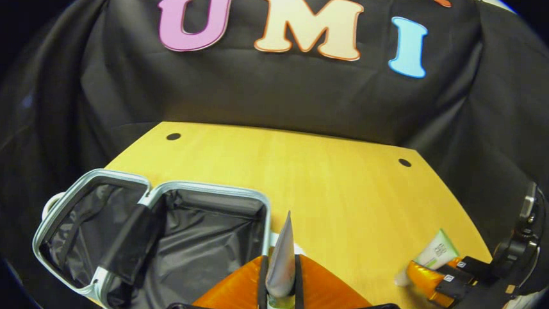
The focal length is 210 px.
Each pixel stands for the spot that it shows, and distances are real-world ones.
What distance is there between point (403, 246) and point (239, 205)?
13.49 inches

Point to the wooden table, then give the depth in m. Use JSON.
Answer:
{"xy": [336, 197], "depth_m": 0.449}

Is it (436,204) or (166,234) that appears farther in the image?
(436,204)

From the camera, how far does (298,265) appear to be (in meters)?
0.11

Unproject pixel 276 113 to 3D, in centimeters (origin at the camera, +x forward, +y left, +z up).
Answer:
(70.1, -0.6, 16.1)

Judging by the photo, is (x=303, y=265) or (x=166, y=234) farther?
(x=166, y=234)

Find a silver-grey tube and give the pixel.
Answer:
[281,258]

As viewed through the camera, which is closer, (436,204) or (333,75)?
(436,204)

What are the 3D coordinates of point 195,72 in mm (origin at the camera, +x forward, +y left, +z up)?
(622, 272, 325)

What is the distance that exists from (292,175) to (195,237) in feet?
0.95

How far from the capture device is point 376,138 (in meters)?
0.72

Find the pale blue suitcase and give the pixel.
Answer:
[96, 274]

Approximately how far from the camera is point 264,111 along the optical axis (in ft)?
2.29

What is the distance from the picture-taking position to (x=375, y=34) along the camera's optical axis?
513 mm

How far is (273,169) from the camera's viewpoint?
1.739 ft

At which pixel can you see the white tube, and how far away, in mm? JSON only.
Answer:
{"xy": [437, 251], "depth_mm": 172}

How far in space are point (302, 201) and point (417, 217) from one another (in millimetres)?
298

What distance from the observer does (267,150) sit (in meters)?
0.61

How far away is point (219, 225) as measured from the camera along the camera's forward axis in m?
0.34

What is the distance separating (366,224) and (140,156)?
0.65 metres

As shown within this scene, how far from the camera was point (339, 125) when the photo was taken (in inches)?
27.89
